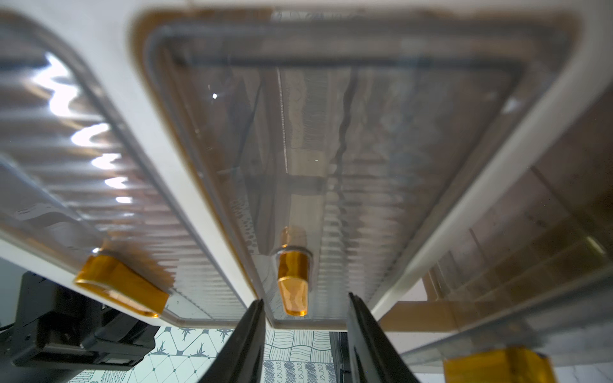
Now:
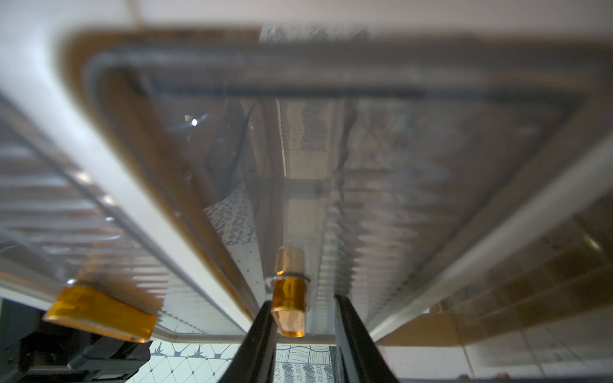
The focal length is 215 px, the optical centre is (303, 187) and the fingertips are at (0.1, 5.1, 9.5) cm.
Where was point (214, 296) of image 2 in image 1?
[224, 266]
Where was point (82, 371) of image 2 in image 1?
[93, 352]
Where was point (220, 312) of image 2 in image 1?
[227, 285]
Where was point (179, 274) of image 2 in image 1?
[196, 238]
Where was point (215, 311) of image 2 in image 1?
[223, 284]
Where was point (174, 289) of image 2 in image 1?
[187, 260]
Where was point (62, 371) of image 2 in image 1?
[74, 351]
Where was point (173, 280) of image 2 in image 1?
[187, 250]
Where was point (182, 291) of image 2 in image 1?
[194, 263]
